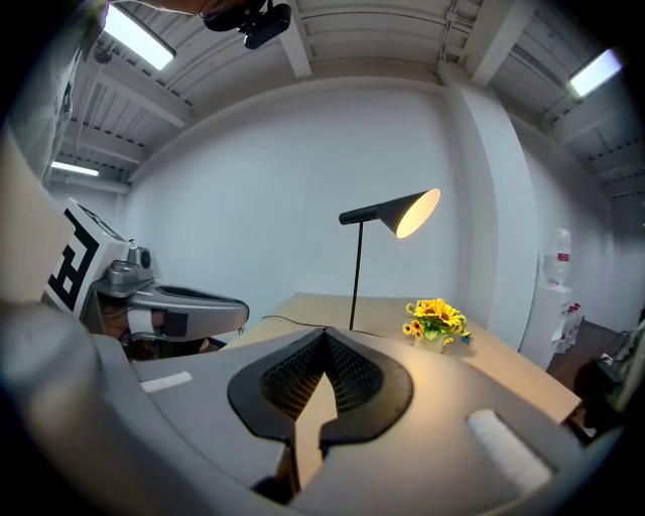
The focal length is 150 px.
1. Quick one: depth of the point at x=421, y=343 (metres)? Answer in JSON.
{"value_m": 0.379}
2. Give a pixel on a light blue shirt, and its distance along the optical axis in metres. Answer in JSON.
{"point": null, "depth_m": null}
3. At what distance from the camera does the bouquet appear (metres)? Answer in JSON.
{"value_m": 0.359}
4. what depth is the lamp shade at
In metres, please. Answer in JSON.
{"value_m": 0.297}
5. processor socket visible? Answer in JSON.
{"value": false}
6. If you measured straight from the point at x=204, y=243 to the point at x=246, y=191 with a ruler, what would you get (metres)? Answer in JSON.
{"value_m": 0.660}
